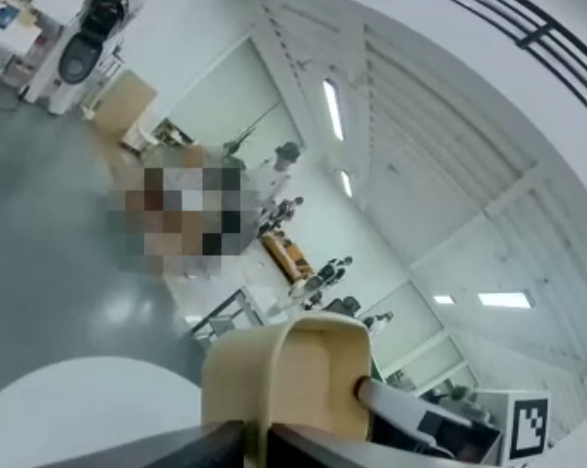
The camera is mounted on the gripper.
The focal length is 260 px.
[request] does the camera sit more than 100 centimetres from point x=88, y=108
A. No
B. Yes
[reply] B
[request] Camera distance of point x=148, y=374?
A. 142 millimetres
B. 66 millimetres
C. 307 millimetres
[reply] C
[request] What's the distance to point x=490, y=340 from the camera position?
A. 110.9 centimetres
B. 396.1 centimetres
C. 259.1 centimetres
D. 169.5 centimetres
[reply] B
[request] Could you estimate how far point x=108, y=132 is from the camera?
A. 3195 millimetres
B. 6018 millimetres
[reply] A
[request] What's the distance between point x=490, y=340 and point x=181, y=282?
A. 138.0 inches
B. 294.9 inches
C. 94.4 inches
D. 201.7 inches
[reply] D
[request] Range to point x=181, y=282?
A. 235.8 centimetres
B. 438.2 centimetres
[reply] A
